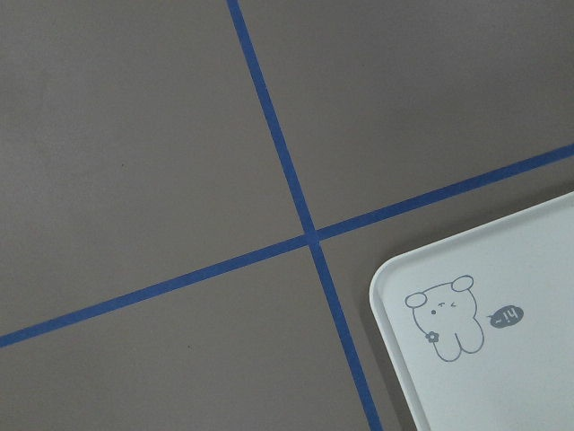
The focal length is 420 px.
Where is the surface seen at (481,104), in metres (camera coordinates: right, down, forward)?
(0.169, -0.099, 0.363)

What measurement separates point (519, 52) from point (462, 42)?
5.0cm

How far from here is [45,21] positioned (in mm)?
401

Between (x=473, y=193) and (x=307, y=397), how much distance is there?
0.739 feet

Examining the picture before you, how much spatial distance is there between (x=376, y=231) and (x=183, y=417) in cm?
23.4

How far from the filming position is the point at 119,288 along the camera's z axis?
0.376 meters

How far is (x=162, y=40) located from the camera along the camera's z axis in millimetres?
390

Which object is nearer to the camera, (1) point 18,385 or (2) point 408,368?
(2) point 408,368

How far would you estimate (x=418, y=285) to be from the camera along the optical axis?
1.158 feet

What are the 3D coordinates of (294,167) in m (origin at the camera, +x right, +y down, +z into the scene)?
(0.006, -0.045, 0.372)

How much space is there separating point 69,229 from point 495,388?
396mm

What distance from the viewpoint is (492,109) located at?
36.2cm

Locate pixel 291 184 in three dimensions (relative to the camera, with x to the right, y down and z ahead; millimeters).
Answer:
(4, -30, 371)

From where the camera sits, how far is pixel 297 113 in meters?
0.375

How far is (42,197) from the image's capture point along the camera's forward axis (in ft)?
1.272

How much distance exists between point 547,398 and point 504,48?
0.299 m

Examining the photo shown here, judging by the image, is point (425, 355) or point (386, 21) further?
point (386, 21)

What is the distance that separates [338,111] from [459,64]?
0.374ft

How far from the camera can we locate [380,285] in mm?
354

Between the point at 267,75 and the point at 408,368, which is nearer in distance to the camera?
the point at 408,368

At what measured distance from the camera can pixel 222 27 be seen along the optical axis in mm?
387
